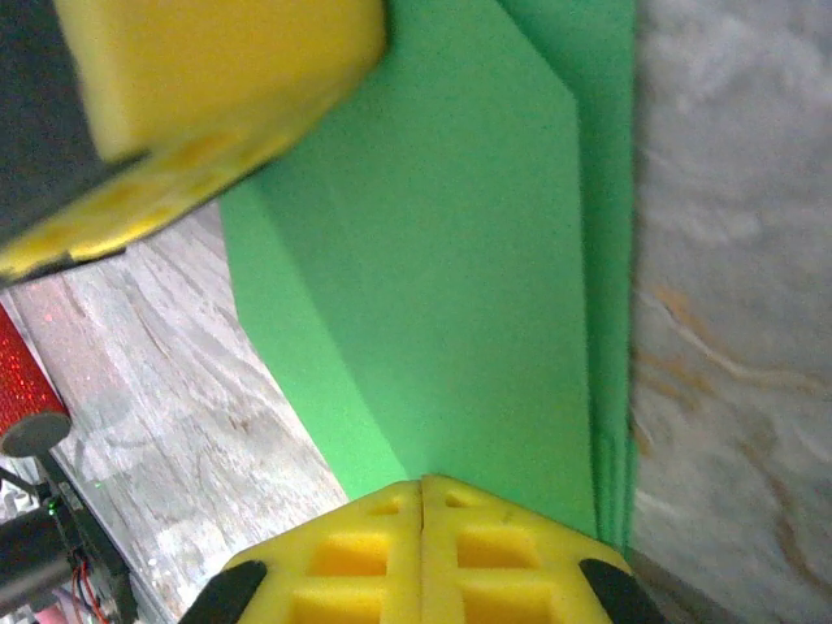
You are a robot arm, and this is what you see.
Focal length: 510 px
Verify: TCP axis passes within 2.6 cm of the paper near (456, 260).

No.

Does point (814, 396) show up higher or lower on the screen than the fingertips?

Higher.

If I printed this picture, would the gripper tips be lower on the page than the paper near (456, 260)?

Yes.

